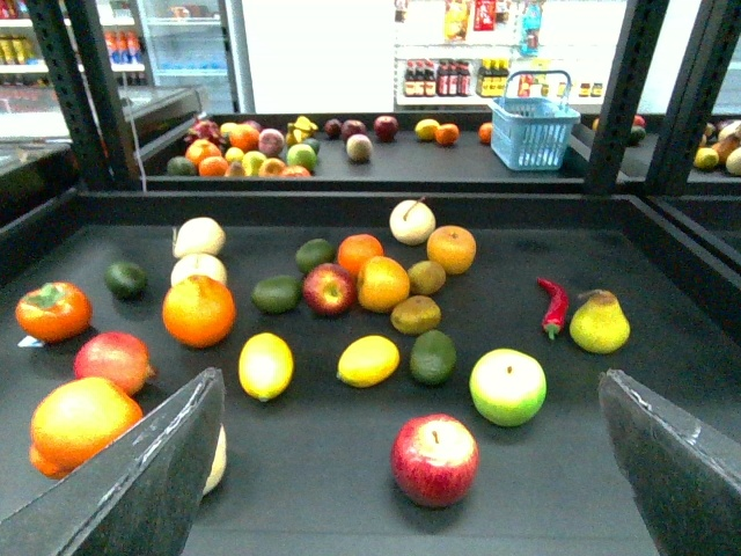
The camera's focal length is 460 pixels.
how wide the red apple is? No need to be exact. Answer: 3 inches
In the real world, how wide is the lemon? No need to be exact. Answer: 3 inches
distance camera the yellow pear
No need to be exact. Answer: 26 inches
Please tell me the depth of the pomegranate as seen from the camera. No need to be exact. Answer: 22 inches
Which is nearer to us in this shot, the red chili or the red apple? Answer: the red apple
